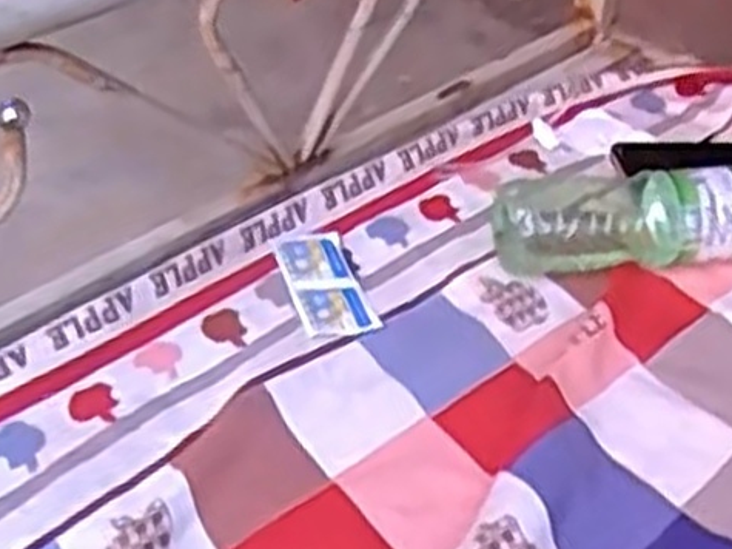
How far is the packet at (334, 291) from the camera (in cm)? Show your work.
Opposite edges: (302, 235), (348, 337)
Real span ≈ 7.3 cm
Span in the image = √((348 - 302)² + (337 - 235)²) = 112 px
Focal length ≈ 1220 px
Depth = focal length × real span / span in the image = 1220 × 7.3 / 112 = 79.5 cm
